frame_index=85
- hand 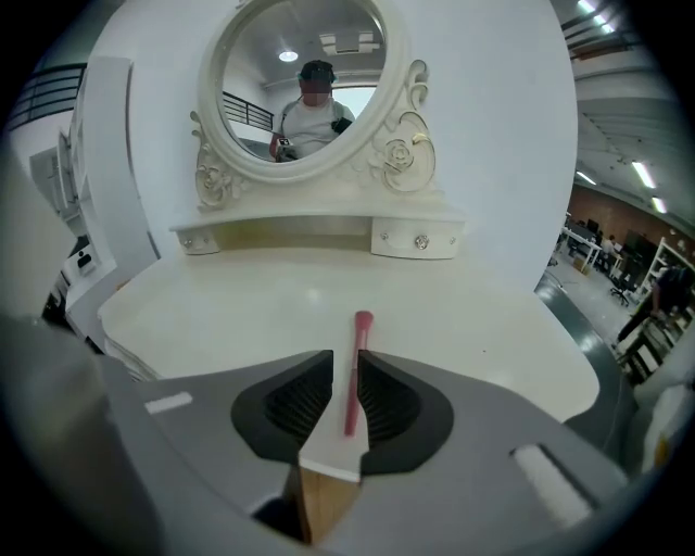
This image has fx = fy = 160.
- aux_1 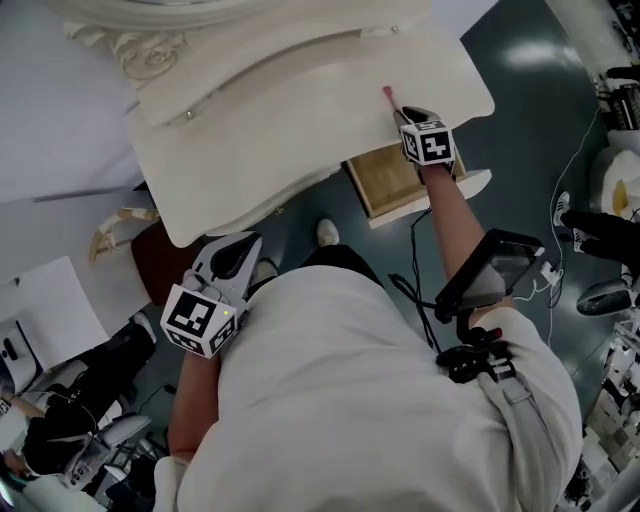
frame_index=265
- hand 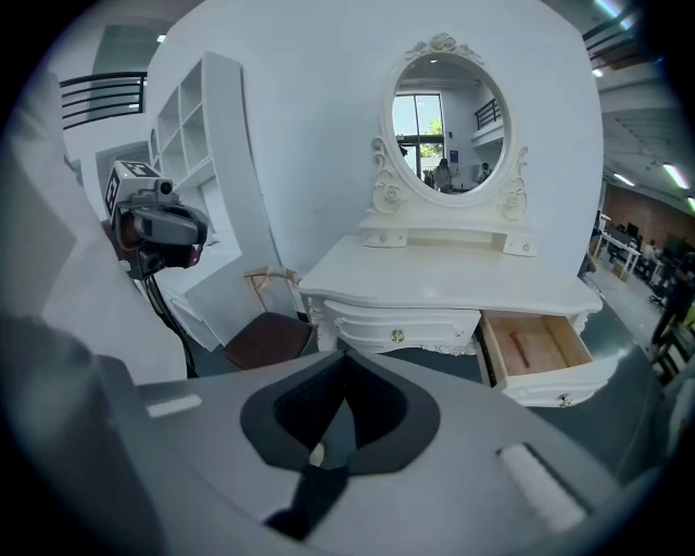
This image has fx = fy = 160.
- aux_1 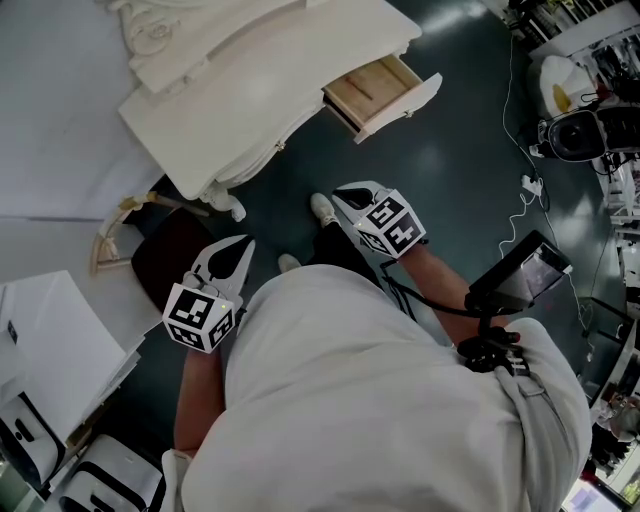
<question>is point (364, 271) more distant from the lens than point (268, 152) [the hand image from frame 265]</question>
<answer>No</answer>
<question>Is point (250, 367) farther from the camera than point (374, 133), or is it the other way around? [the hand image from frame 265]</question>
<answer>Point (250, 367)</answer>
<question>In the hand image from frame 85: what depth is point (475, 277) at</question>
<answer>9.7 inches</answer>
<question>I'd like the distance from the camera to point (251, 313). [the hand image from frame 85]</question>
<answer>8.0 inches</answer>
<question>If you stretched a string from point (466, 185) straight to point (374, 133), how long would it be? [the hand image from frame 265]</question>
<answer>16.7 inches</answer>
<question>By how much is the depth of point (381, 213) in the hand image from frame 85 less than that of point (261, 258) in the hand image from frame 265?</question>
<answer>27.5 inches</answer>
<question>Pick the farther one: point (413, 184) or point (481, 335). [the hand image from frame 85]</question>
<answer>Point (413, 184)</answer>
